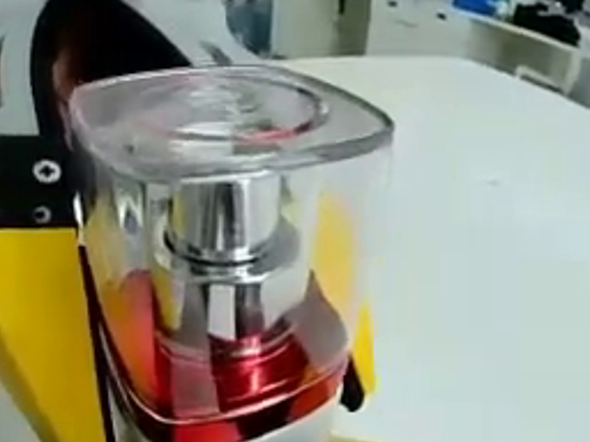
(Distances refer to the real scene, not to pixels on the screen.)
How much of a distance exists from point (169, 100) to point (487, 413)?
22.2cm

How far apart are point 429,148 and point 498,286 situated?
0.786ft

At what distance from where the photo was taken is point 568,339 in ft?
0.90

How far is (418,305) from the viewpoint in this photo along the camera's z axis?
0.955ft

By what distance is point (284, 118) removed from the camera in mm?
70

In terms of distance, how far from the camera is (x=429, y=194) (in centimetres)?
42.3

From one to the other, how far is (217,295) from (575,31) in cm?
261.1

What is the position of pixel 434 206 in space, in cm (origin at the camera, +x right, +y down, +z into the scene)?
(11.9, -1.3, 40.5)

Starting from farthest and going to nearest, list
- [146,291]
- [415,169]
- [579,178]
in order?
[579,178]
[415,169]
[146,291]

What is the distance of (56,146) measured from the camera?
9.5 centimetres

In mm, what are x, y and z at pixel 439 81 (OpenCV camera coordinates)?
(261, -245, 820)

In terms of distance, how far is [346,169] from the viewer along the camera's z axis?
63 mm

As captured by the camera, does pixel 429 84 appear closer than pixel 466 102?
No

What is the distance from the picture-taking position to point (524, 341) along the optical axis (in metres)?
0.27

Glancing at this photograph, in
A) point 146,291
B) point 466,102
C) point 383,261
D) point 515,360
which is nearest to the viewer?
point 146,291

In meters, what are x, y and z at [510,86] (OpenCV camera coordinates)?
(0.433, -0.263, 0.877)

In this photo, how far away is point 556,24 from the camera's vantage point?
6.915ft

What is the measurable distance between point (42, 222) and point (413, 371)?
209 millimetres

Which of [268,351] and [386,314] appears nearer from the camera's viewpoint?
[268,351]

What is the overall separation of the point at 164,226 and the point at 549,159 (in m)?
0.60

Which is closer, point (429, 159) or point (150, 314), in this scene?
point (150, 314)

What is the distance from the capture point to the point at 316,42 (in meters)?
3.75

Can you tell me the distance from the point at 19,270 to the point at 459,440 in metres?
0.20
